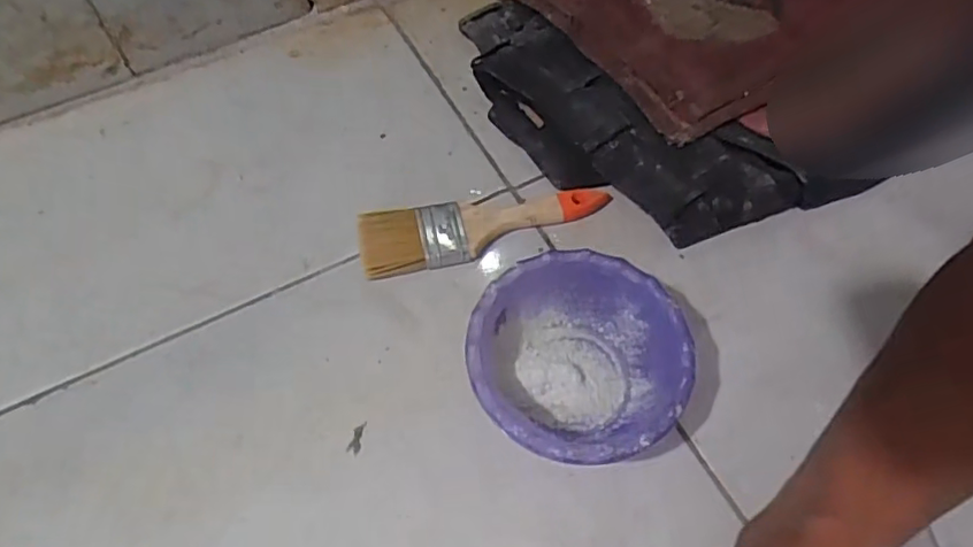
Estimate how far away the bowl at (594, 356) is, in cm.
41.3
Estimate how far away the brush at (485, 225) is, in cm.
49.7
